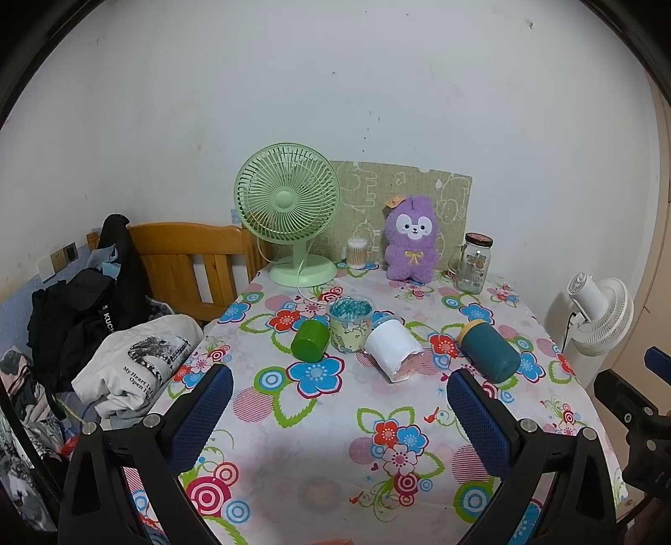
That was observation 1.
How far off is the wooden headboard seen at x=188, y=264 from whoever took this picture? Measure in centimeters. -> Its depth is about 78.5 centimeters.
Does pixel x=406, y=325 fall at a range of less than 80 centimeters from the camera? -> Yep
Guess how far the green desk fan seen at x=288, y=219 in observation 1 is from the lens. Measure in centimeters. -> 49.6 centimeters, roughly.
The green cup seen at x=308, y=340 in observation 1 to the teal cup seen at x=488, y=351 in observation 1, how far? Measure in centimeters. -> I'd say 27.8 centimeters.
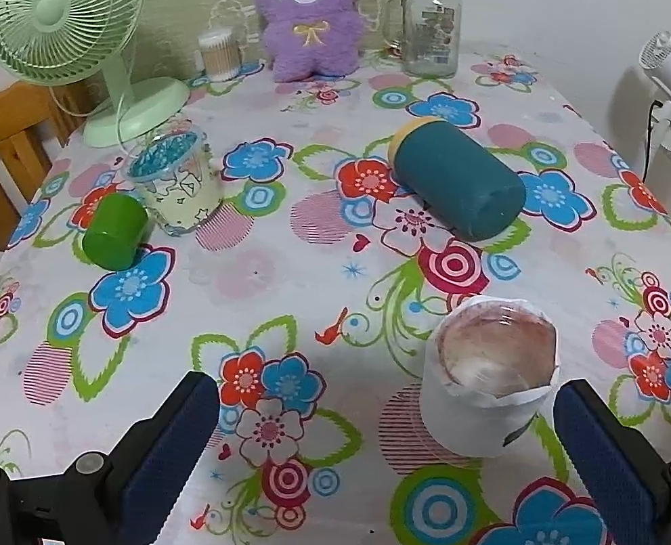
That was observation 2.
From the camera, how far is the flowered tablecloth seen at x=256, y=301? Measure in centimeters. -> 29.8 centimeters.
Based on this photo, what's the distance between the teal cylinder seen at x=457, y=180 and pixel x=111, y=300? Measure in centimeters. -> 29.4 centimeters or so.
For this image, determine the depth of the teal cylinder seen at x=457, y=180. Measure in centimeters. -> Estimated at 29.1 centimeters.
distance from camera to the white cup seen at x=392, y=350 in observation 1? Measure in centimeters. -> 33.8 centimeters from the camera.
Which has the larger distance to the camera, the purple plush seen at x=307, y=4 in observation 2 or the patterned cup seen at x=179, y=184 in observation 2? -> I think the purple plush.
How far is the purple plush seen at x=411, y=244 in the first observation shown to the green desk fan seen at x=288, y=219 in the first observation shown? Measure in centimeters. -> I'd say 29.9 centimeters.
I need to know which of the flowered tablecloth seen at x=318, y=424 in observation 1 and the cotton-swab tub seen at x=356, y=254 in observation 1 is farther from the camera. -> The cotton-swab tub is more distant.
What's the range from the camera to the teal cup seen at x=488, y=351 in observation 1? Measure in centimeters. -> I'd estimate 34.5 centimeters.
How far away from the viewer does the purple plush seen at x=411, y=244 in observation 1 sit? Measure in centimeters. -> Roughly 60.6 centimeters from the viewpoint.
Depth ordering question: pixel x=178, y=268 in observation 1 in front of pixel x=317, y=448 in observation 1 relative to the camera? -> Nope
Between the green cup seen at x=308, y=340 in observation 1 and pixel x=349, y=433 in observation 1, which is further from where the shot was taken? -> The green cup seen at x=308, y=340 in observation 1 is more distant.
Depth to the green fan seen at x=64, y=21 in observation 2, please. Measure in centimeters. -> The camera is 32.3 centimeters from the green fan seen at x=64, y=21 in observation 2.
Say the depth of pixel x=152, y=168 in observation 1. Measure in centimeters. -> Pixel x=152, y=168 in observation 1 sits about 64.7 centimeters away.
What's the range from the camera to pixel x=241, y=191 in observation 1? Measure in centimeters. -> Maybe 47.5 centimeters.
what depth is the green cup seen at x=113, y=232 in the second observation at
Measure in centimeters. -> About 30.6 centimeters.
